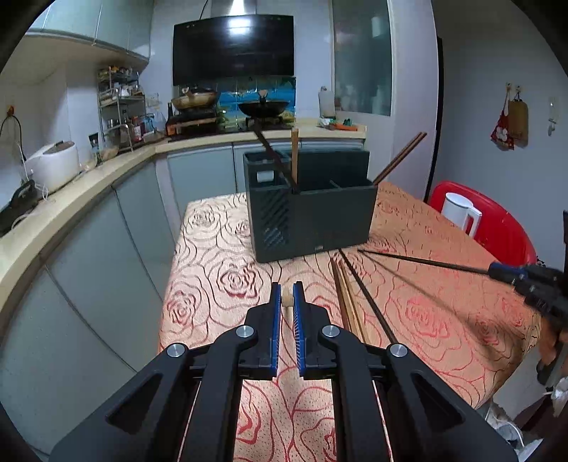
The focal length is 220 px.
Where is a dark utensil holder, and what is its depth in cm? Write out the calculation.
Position in the image: (330, 214)
Endpoints: (308, 152), (317, 252)
Size in the image = sqrt((317 - 308)^2 + (252 - 152)^2) = 100 px
Physical size: about 16.2 cm
Distance = focal length * physical size / size in the image = 220 * 16.2 / 100 = 35.6 cm
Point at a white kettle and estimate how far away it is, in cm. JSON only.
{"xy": [458, 207], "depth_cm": 63.4}
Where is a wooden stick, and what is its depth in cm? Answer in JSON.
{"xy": [409, 148], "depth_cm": 28.8}
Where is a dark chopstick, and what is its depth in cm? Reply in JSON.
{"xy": [387, 329], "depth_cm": 23.2}
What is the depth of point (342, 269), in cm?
33.3
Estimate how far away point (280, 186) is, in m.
0.290
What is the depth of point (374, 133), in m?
1.036
